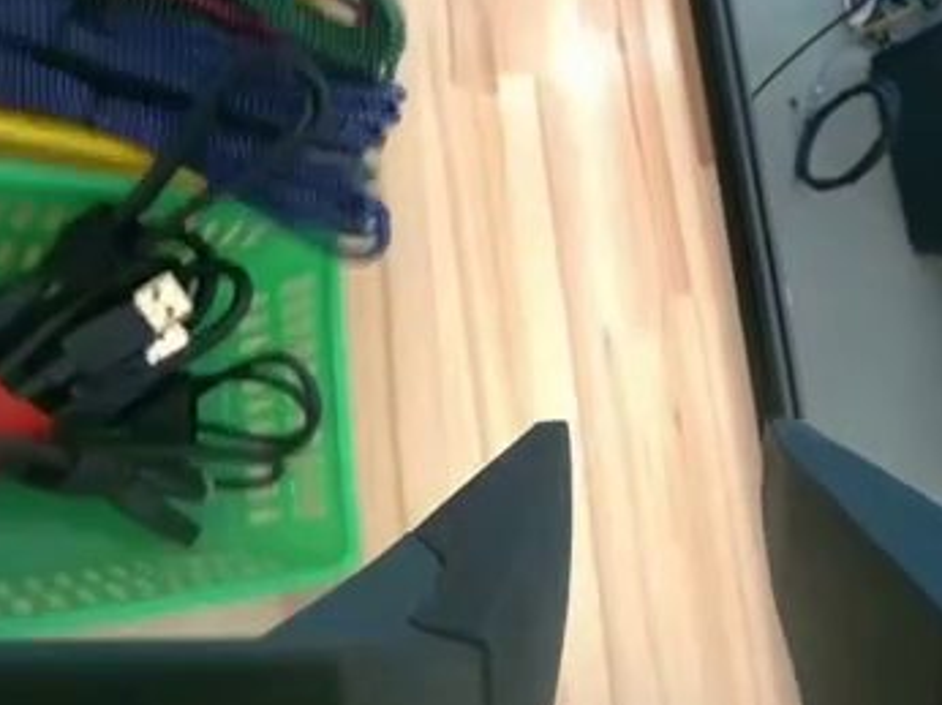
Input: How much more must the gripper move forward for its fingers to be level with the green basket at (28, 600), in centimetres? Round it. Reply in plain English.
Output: Ignoring sideways offset, the green basket at (28, 600) is ahead of the fingertips along the gripper's pointing direction by 8 cm.
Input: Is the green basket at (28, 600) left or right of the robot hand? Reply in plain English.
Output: Measured against the claw, the green basket at (28, 600) lies left.
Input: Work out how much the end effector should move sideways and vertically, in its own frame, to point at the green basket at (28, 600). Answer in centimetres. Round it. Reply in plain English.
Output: In gripper coordinates, pointing the fingers straight at the green basket at (28, 600) calls for a shift of 15 cm to the left and 9 cm down.
